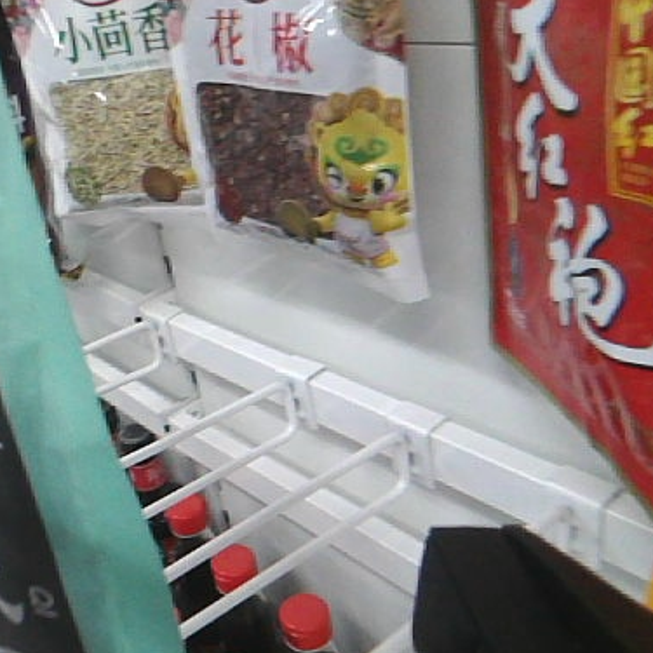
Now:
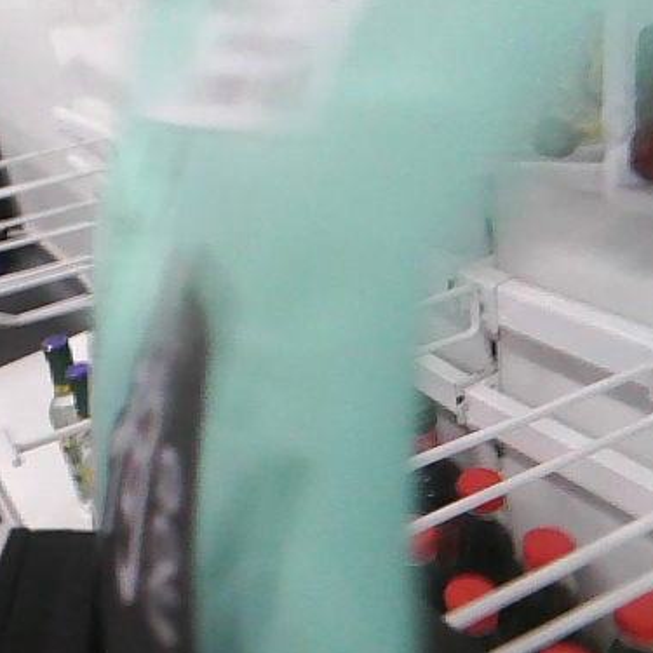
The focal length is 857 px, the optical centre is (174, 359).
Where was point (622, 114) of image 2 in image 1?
[203, 161]
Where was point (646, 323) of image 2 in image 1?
[283, 347]
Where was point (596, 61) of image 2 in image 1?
[177, 114]
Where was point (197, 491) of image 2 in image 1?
moved
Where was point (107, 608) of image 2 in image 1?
on the gripper
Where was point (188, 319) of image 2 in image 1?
moved
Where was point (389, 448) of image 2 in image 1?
moved
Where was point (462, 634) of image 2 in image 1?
on the gripper
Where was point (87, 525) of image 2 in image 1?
out of view
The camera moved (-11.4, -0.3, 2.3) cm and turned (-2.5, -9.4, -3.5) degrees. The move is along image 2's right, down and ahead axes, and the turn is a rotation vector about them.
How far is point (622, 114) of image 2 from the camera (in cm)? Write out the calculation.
Match in image 1: (203, 161)
Lens distortion: small
With the camera's turn undone = (203, 161) rotated by (2.5, 9.4, 3.5) degrees = (361, 123)
Disparity in x = 361 − 622 = -261 px
Pixels from centre = 361 − 174 = 187 px
Depth = (focal length × move right − pixels from centre × move ahead) ÷ disparity = (857 × (-11.4) − 187 × 2.3) ÷ (-261) = (-9769.8 − 430.1) ÷ (-261) = -10199.9 ÷ (-261) = 39.1 cm
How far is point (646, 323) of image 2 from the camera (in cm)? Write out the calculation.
Match in image 1: (283, 347)
Lens distortion: small
With the camera's turn undone = (283, 347) rotated by (2.5, 9.4, 3.5) degrees = (432, 320)
Disparity in x = 432 − 646 = -214 px
Pixels from centre = 432 − 174 = 258 px
Depth = (focal length × move right − pixels from centre × move ahead) ÷ disparity = (857 × (-11.4) − 258 × 2.3) ÷ (-214) = (-9769.8 − 593.4) ÷ (-214) = -10363.2 ÷ (-214) = 48.4 cm
